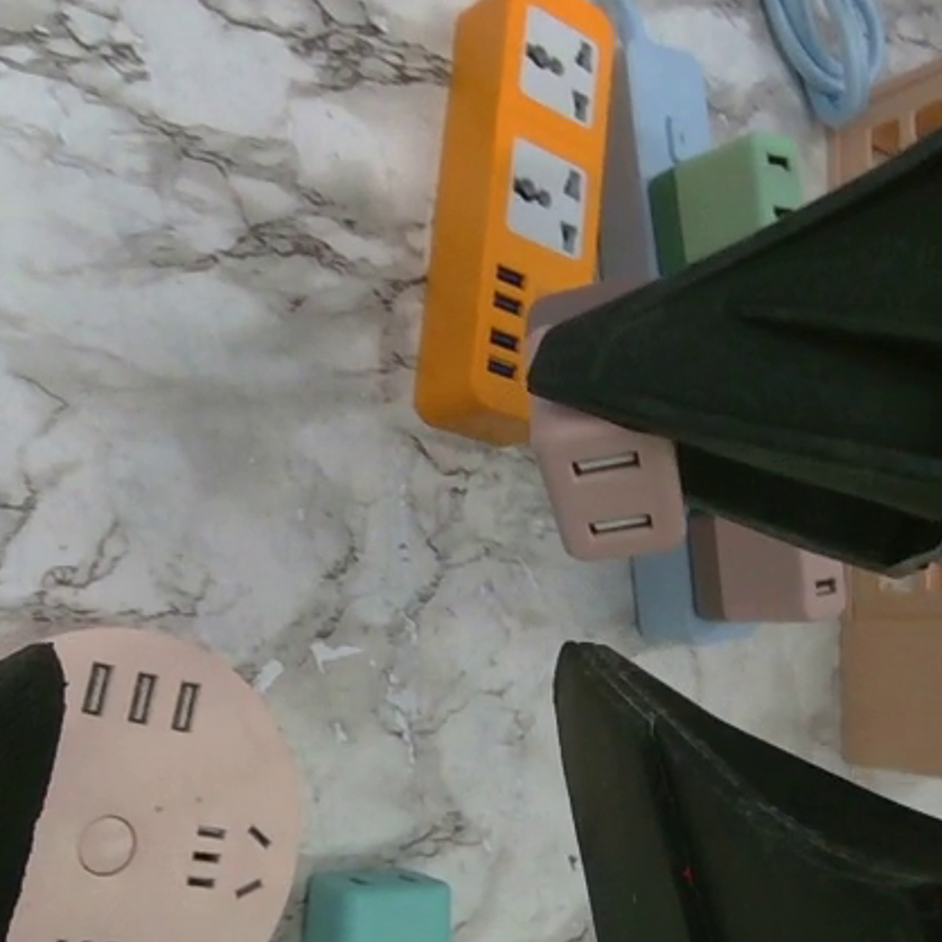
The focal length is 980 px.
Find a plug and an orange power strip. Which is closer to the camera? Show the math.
Plug: at (377, 925), depth ≈ 28.4 cm
Orange power strip: at (523, 145), depth ≈ 32.6 cm
Compare the depths: 28.4 < 32.6
Closer to the camera: plug
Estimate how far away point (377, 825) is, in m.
0.316
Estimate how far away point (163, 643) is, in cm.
25.0
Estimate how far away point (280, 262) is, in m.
0.309
